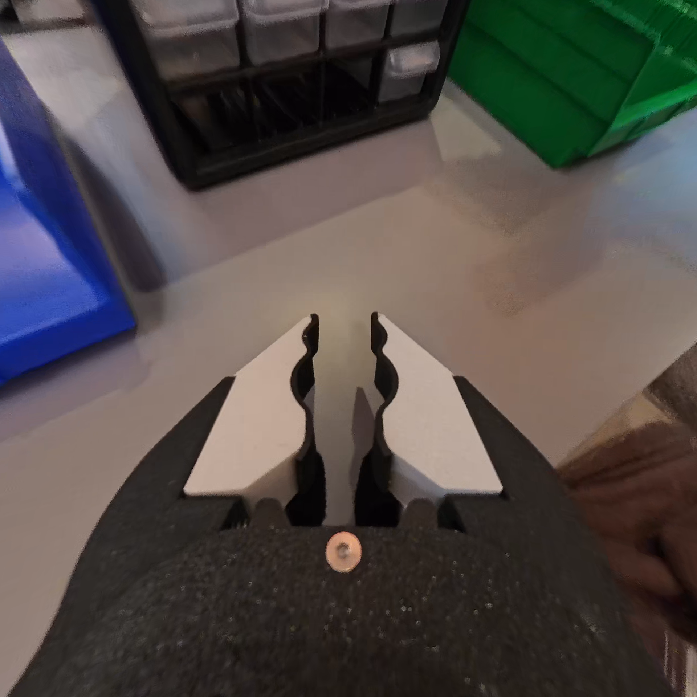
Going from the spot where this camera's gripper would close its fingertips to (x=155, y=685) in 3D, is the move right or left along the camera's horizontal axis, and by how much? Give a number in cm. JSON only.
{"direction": "left", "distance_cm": 2.4}

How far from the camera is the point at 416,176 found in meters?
0.276

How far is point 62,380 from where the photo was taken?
0.173m

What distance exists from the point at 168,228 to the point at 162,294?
5.9 cm

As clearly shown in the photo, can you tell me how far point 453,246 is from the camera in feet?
0.816

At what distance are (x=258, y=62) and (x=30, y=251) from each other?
0.203 metres

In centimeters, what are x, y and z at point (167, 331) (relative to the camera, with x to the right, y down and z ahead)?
(-11.9, -1.1, 19.2)

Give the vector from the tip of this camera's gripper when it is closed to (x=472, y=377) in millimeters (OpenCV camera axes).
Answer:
(86, 34, 51)

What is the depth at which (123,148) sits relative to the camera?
0.249 metres

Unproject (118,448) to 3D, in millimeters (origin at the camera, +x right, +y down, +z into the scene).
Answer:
(-128, 55, 162)

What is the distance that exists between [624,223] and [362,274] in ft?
0.888

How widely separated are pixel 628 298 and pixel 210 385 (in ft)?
1.099

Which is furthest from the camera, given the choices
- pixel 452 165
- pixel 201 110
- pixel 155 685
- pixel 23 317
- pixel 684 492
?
pixel 452 165

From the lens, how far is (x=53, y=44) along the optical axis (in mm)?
291

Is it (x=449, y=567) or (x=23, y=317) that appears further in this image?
(x=23, y=317)

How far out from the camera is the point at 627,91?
0.228 m

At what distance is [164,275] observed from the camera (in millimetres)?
207

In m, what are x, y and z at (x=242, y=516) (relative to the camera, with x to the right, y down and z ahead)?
(-0.022, 0.036, 0.062)

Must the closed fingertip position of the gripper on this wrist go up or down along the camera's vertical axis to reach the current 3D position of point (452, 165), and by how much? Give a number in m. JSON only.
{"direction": "up", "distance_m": 0.166}

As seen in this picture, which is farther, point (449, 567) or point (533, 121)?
point (533, 121)

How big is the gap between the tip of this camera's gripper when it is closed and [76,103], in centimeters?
33.9

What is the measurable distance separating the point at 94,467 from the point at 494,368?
0.824ft

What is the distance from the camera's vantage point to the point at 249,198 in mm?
244

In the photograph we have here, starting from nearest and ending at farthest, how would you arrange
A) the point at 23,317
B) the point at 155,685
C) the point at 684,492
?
the point at 155,685, the point at 23,317, the point at 684,492

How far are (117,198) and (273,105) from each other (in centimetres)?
15.6

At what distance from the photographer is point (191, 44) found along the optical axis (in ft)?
0.573

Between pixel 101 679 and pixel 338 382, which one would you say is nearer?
pixel 101 679
